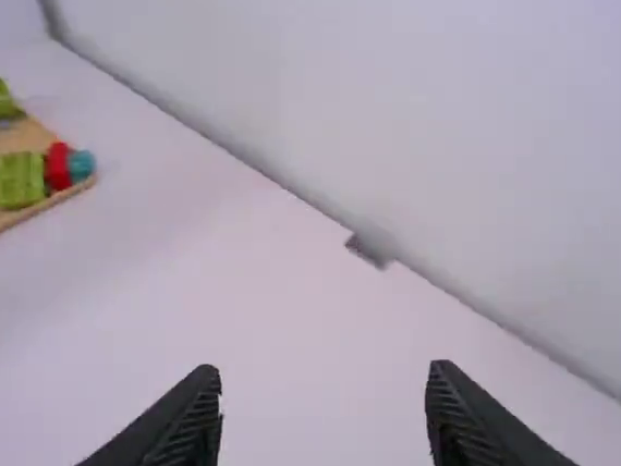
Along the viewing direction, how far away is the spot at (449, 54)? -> The z-distance from the camera to the spot at (449, 54) is 41.9 cm.
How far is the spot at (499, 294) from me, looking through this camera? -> In camera coordinates, the spot at (499, 294) has a depth of 53.8 cm.
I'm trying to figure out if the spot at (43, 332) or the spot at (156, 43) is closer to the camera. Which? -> From the camera's viewpoint, the closer of the spot at (43, 332) and the spot at (156, 43) is the spot at (43, 332).
